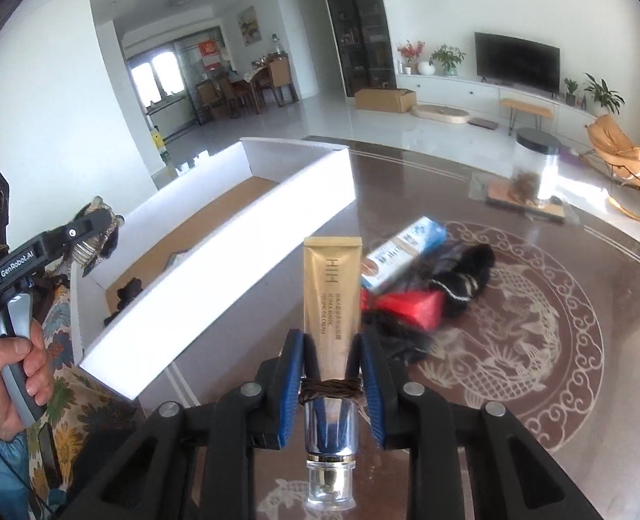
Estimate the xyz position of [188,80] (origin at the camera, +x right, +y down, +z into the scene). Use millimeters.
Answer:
(-2561, -3458, 3927)

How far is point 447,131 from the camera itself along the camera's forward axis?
2033 millimetres

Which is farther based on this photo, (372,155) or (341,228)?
(372,155)

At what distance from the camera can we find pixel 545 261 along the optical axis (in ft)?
0.945

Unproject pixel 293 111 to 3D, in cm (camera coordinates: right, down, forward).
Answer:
(-39.7, -216.7, 352.4)

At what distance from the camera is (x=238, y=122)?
12.552 feet

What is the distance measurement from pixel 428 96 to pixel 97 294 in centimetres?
315.7

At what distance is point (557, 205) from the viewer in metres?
0.346

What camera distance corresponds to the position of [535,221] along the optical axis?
347 millimetres

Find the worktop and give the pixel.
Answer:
(612, 362)

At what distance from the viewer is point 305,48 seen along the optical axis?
3.529 metres

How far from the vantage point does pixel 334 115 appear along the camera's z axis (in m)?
2.912

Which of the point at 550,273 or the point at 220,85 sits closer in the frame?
the point at 550,273

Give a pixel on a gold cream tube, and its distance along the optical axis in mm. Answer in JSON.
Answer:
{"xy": [332, 300], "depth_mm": 117}

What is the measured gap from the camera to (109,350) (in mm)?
235

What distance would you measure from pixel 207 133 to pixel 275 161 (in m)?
4.075

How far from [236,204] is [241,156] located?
0.133m

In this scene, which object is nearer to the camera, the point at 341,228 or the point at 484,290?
the point at 484,290

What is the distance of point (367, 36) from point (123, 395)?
3.699 m

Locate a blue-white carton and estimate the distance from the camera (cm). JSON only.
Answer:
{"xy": [405, 252], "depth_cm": 32.8}
